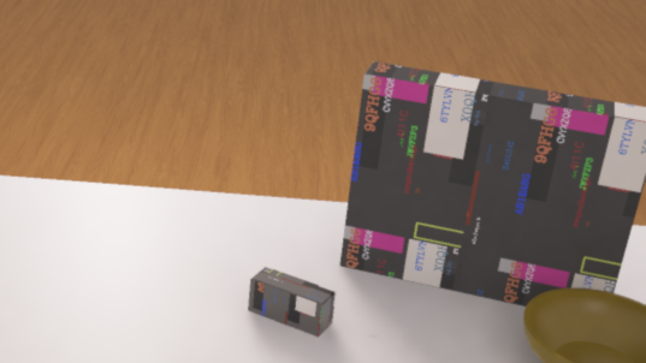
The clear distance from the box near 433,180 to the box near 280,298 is 7 centimetres.
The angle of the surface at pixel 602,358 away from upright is 90°.
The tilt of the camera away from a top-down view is 65°.
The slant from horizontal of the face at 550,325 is 41°.
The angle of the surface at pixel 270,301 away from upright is 0°.
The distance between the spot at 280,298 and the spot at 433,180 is 14 centimetres.
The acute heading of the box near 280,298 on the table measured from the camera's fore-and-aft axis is 66°.
